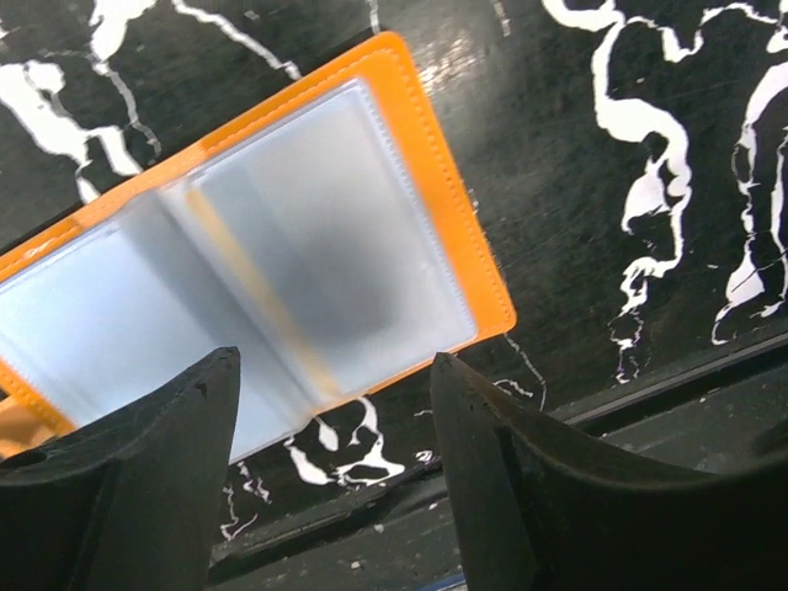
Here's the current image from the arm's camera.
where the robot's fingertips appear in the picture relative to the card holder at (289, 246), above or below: below
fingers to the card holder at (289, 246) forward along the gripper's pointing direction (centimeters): 2.9
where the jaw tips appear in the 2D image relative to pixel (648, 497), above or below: above
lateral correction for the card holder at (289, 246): left
